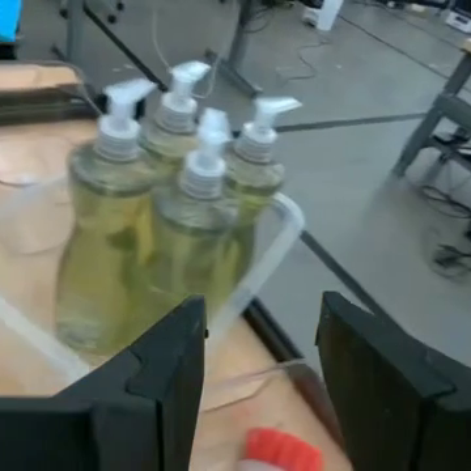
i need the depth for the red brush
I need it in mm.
Depth: 338 millimeters.
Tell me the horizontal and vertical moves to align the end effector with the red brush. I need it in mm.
Move 37 millimeters to the right and 224 millimeters down.
